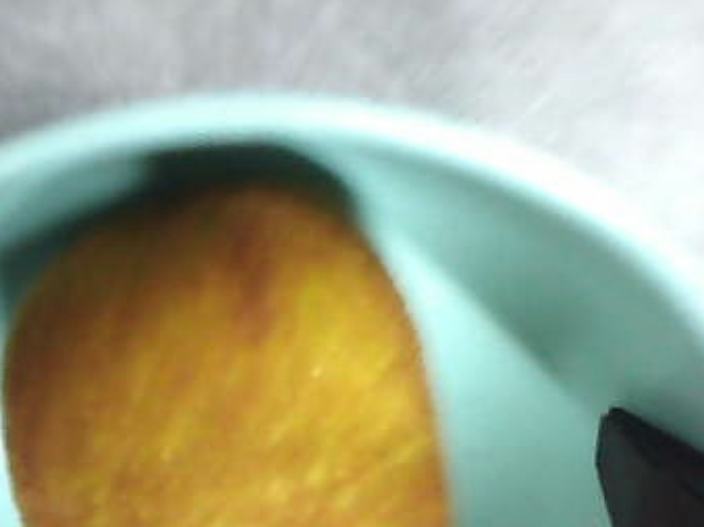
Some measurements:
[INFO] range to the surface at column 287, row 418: 114 mm.
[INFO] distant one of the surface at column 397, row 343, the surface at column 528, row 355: The surface at column 528, row 355.
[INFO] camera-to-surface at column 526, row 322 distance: 158 mm.
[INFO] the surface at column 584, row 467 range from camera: 172 mm.
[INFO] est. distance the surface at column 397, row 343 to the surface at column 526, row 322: 41 mm.
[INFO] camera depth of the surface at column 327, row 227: 124 mm.
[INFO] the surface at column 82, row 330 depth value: 115 mm.
